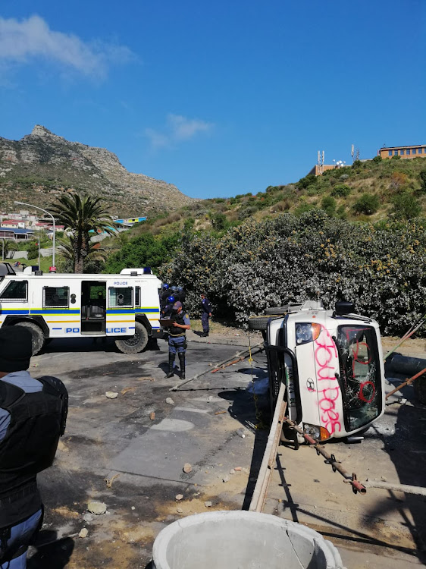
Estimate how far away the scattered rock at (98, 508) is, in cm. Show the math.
Edges: (87, 508), (106, 508)
True size: about 20.2 cm
Apparent size = 106 - 87 = 19 px
Focal length: about 440 px
Distance = focal length * true size / apparent size = 440 * 20.2 / 19 = 467.8 cm
